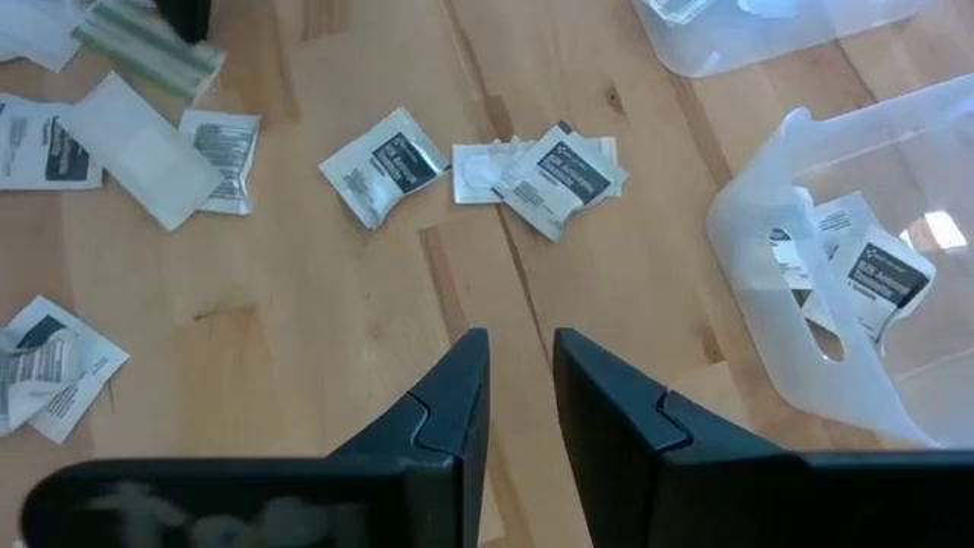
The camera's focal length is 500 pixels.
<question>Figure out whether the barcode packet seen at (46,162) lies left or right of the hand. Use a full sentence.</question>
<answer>Compared with the jaws, the barcode packet seen at (46,162) is off to the left.</answer>
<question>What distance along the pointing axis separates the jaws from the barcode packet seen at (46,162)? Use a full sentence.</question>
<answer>Depth-wise, along the approach, the barcode packet seen at (46,162) lies in front of the fingers by 6.6 in.</answer>
